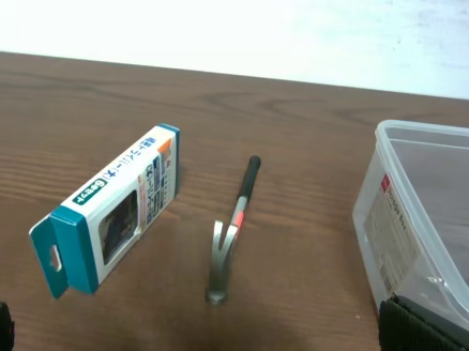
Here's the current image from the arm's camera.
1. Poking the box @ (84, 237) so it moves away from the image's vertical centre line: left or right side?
right
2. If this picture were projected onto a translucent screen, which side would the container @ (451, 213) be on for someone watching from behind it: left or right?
left
